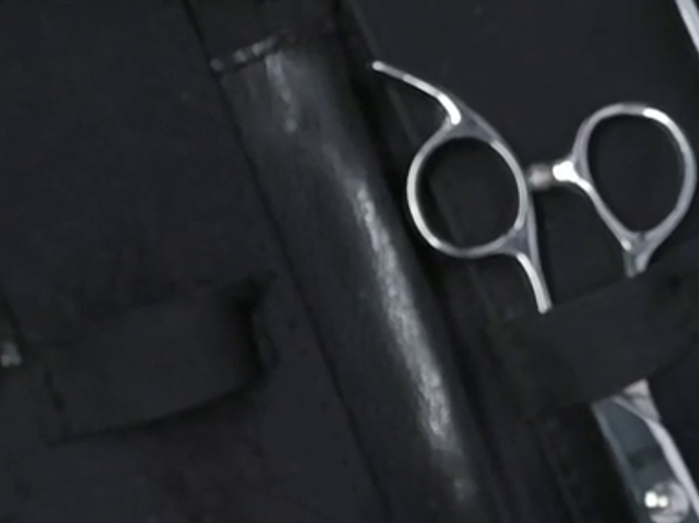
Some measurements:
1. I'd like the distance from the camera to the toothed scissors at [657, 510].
167 mm.
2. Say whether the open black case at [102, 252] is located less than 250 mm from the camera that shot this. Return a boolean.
True
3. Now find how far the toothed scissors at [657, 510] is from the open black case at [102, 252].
111 mm.
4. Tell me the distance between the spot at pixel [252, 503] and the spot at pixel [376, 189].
61 mm.
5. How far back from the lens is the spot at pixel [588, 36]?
184 mm.
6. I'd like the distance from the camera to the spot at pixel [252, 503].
163 mm.
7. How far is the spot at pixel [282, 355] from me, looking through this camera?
169 mm.
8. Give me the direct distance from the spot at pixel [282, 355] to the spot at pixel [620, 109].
80 mm.
